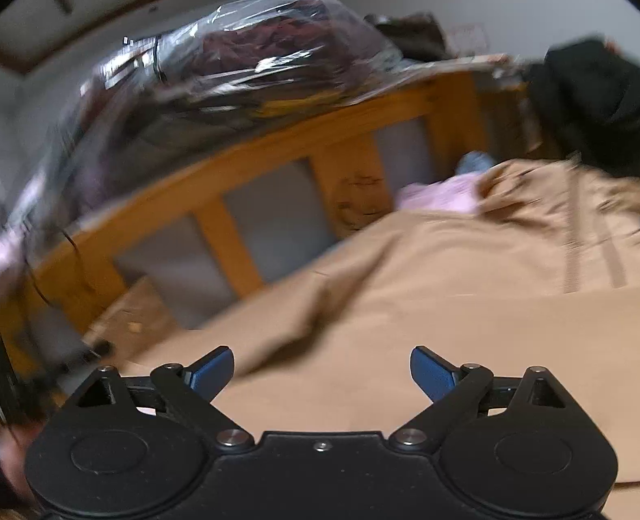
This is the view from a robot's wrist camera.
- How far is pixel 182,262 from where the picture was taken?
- 16.0 inches
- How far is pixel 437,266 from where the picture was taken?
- 13.5 inches
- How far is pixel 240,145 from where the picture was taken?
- 14.9 inches
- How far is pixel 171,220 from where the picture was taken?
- 14.5 inches
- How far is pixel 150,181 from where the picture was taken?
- 13.9 inches
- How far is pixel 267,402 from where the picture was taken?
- 10.4 inches
